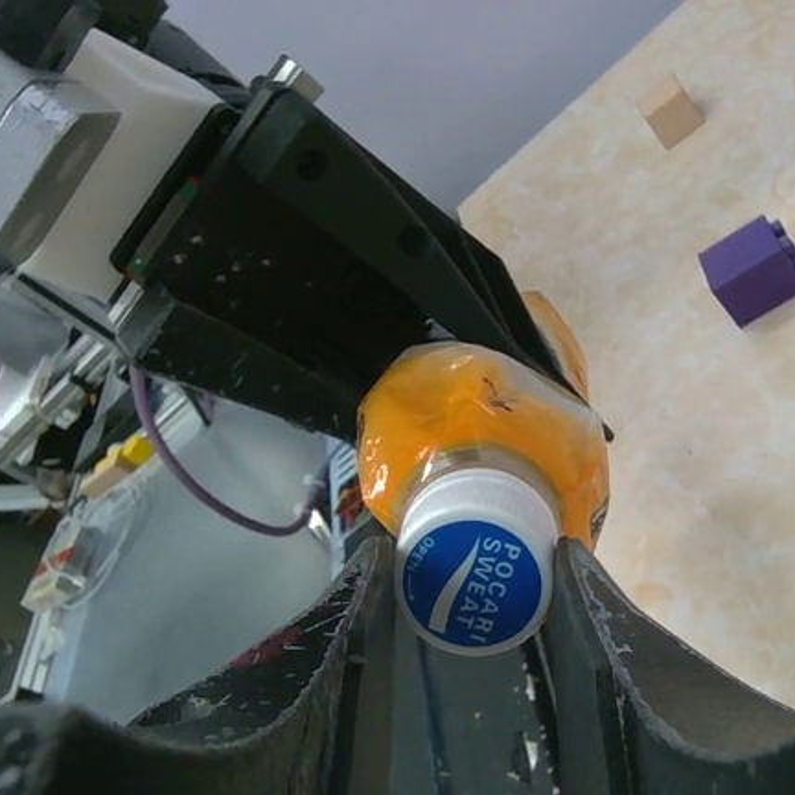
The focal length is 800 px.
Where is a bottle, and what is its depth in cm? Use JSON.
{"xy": [483, 460], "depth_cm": 15.7}
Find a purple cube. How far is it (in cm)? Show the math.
Pixel: (753, 267)
Edges: (715, 293), (794, 246)
Size in pixels = sqrt((794 - 715)^2 + (293 - 246)^2) = 92 px
Real size: about 4.3 cm
Distance = focal length * real size / size in pixels = 800 * 4.3 / 92 = 37.4 cm
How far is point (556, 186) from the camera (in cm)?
61.6
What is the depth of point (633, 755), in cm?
6.1
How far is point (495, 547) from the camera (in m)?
0.14
